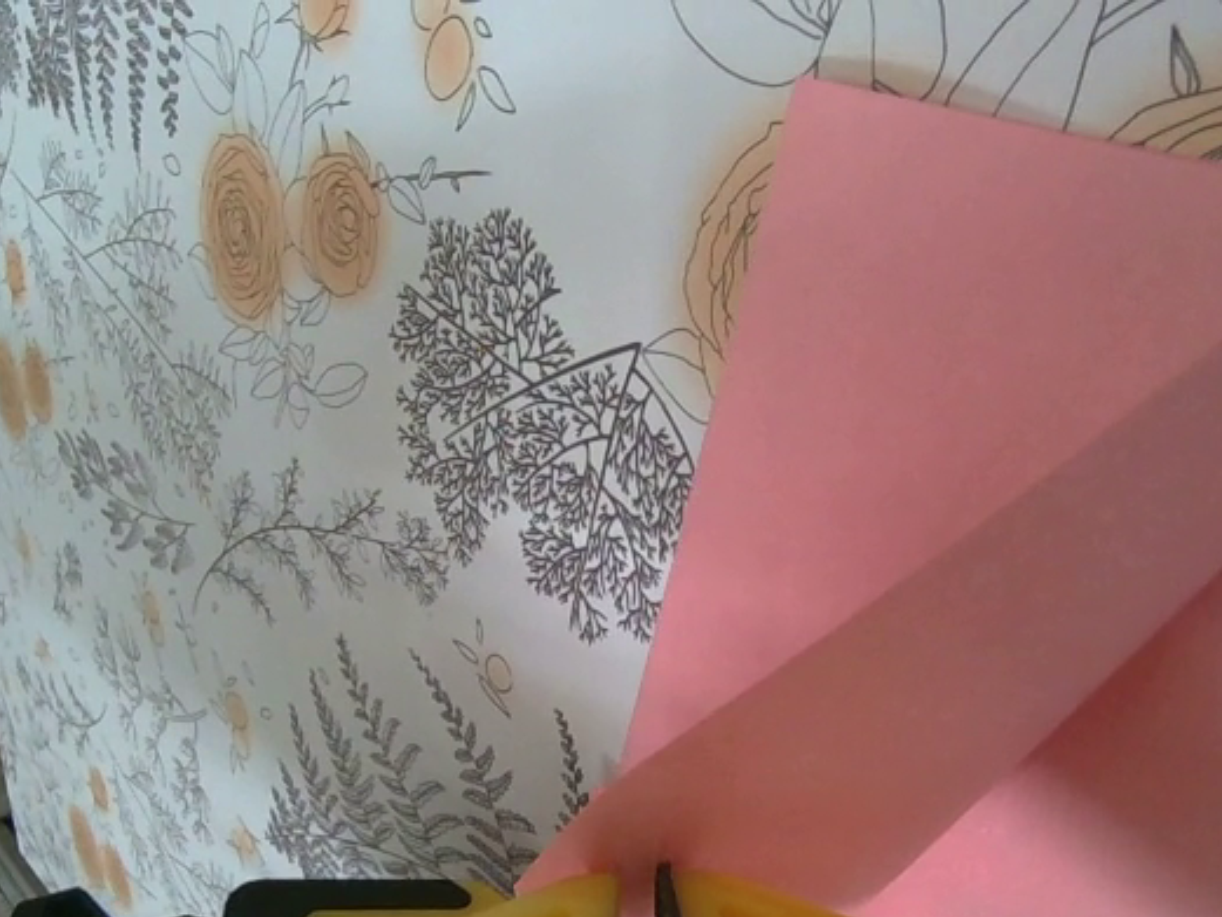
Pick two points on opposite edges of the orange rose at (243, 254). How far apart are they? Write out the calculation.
True size: about 3.9 cm
Edges: (243, 134), (243, 320)
Size in the image = 320 - 134 = 186 px
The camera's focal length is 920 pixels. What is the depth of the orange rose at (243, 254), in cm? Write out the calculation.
Distance = focal length * true size / size in the image = 920 * 3.9 / 186 = 19.3 cm
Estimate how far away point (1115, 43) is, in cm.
8.3
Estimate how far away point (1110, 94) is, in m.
0.084
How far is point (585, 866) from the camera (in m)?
0.088
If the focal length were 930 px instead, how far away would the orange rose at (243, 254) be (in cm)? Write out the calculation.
Distance = focal length * true size / size in the image = 930 * 3.9 / 186 = 19.5 cm
